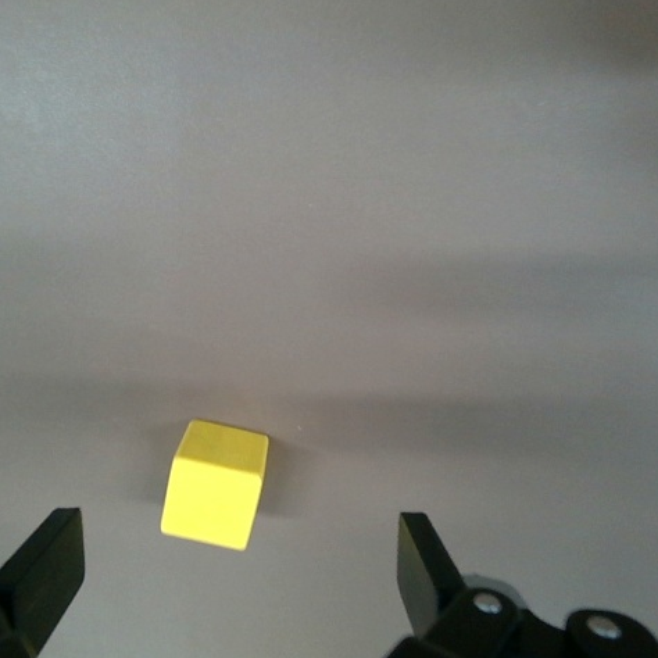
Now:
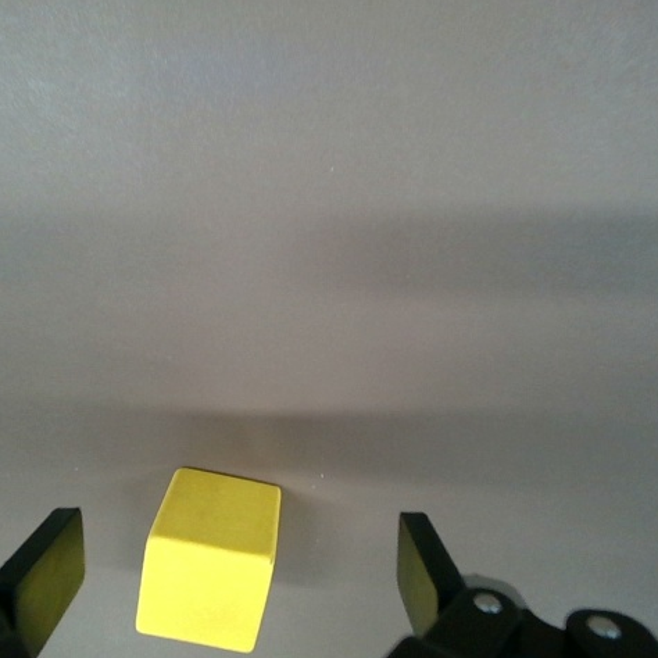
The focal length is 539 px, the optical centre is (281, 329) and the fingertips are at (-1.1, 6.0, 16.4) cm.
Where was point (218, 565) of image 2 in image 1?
[222, 480]
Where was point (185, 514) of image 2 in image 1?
[199, 446]
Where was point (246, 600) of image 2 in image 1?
[241, 507]
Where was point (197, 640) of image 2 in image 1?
[205, 539]
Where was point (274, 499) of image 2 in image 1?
[263, 442]
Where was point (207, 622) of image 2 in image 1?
[213, 526]
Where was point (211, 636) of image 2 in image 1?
[215, 536]
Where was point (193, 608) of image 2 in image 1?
[203, 514]
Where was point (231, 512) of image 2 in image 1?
[231, 448]
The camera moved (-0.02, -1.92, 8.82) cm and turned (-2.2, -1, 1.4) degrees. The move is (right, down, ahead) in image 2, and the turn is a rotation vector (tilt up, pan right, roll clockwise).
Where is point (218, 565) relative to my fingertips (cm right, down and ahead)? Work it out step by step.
Same point in image 1: (222, 480)
Lens distortion: small
With the camera's turn undone = (222, 480) rotated by (2.2, 1, -1.4) degrees = (235, 459)
Shift in y = 459 − 565 = -106 px
Pixels from centre = 459 − 329 = 130 px
Depth = (focal length × move down − pixels from centre × move ahead) ÷ shift = (539 × (-1.92) − 130 × 8.82) ÷ (-106) = (-1034.88 − 1146.6) ÷ (-106) = -2181.48 ÷ (-106) = 20.6 cm
Right of the camera = (x − centre x) × depth ÷ focal length = (218 − 281) × 20.6 ÷ 539 = -2.4 cm
Down from the camera = (y − centre y) × depth ÷ focal length = (565 − 329) × 20.6 ÷ 539 = 9.0 cm
From the fingertips = (right, down, depth) − fingertips = (-2.4, 9.0, 20.6) − (-1.1, 6.0, 16.4) = (-1.3, 3.0, 4.2) cm
Is that point where the fingertips would close? no
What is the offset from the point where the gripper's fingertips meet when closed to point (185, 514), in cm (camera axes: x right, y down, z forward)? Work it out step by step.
Same point in image 1: (199, 446)
Lens distortion: small
With the camera's turn undone = (199, 446) rotated by (2.2, 1, -1.4) degrees = (212, 426)
Shift in y = 426 − 514 = -88 px
Pixels from centre = 426 − 329 = 97 px
Depth = (focal length × move down − pixels from centre × move ahead) ÷ shift = (539 × (-1.92) − 97 × 8.82) ÷ (-88) = (-1034.88 − 855.54) ÷ (-88) = -1890.42 ÷ (-88) = 21.5 cm
Right of the camera = (x − centre x) × depth ÷ focal length = (185 − 281) × 21.5 ÷ 539 = -3.8 cm
Down from the camera = (y − centre y) × depth ÷ focal length = (514 − 329) × 21.5 ÷ 539 = 7.4 cm
From the fingertips = (right, down, depth) − fingertips = (-3.8, 7.4, 21.5) − (-1.1, 6.0, 16.4) = (-2.7, 1.4, 5.1) cm
Is that point where the fingertips would close? no
